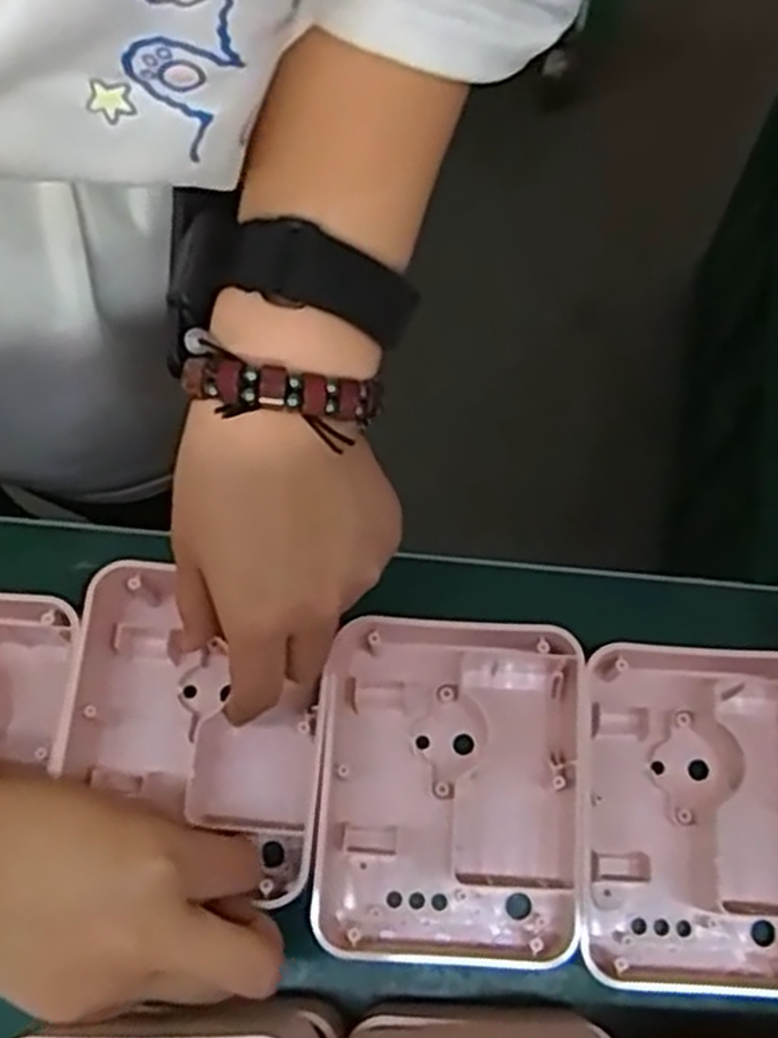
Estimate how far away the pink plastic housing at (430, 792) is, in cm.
37.4
